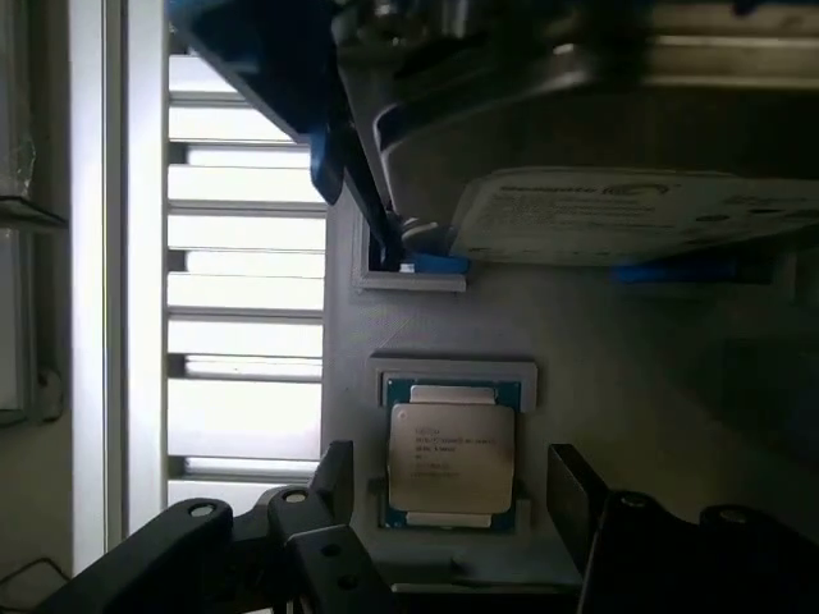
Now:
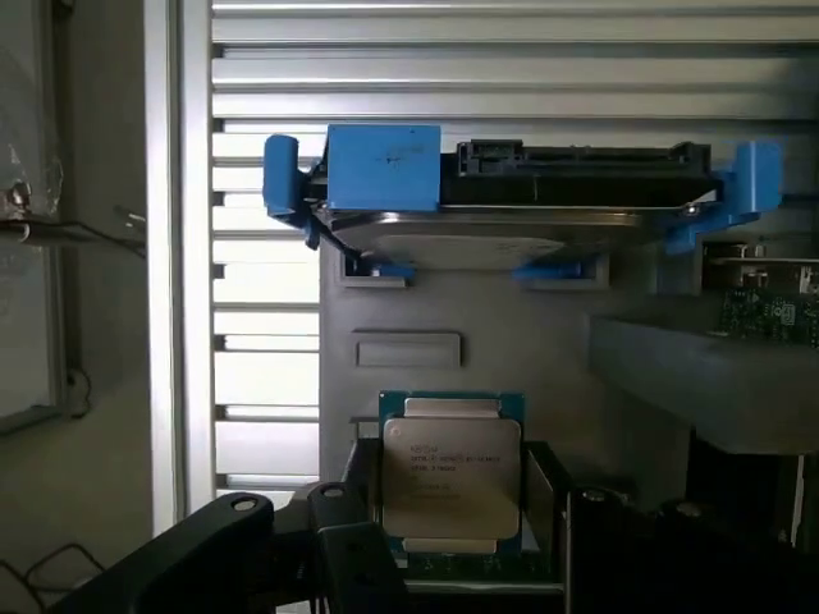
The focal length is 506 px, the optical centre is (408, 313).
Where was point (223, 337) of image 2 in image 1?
[181, 356]
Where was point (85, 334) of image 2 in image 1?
[59, 331]
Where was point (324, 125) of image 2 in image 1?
hidden
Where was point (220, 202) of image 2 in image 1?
[180, 159]
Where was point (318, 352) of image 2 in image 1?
[318, 381]
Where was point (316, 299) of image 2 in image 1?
[319, 306]
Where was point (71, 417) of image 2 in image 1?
[42, 421]
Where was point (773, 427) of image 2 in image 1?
out of view
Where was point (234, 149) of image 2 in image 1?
[202, 80]
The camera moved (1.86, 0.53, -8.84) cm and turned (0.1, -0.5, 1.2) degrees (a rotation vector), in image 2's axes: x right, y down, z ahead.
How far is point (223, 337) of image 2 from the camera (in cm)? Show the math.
Same point in image 1: (181, 356)
Lens distortion: small
Without the rotation = (181, 356) rotated by (-0.1, 0.5, -1.2) degrees = (187, 361)
Disparity in x = 187 − 223 = -36 px
Pixels from centre = 187 − 408 = -221 px
Depth = (focal length × move right − pixels from centre × move ahead) ÷ disparity = (506 × 1.86 − (-221) × (-8.84)) ÷ (-36) = (941.16 − 1953.64) ÷ (-36) = -1012.48 ÷ (-36) = 28.1 cm
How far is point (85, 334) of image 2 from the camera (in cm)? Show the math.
Same point in image 1: (59, 331)
Lens distortion: small
Without the rotation = (59, 331) rotated by (-0.1, 0.5, -1.2) degrees = (66, 339)
Disparity in x = 66 − 85 = -19 px
Pixels from centre = 66 − 408 = -342 px
Depth = (focal length × move right − pixels from centre × move ahead) ÷ disparity = (506 × 1.86 − (-342) × (-8.84)) ÷ (-19) = (941.16 − 3023.28) ÷ (-19) = -2082.12 ÷ (-19) = 109.6 cm
